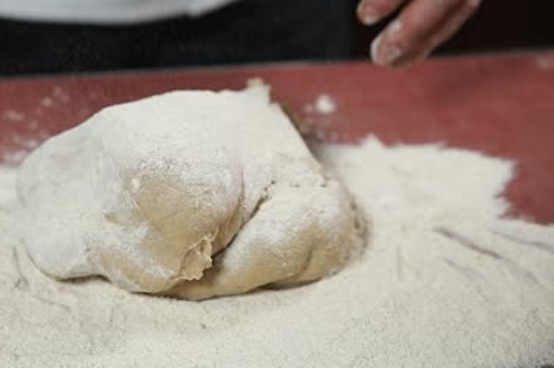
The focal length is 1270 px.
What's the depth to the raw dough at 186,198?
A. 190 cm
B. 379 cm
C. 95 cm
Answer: C. 95 cm
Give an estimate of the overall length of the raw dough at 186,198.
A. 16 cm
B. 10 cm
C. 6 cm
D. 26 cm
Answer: D. 26 cm
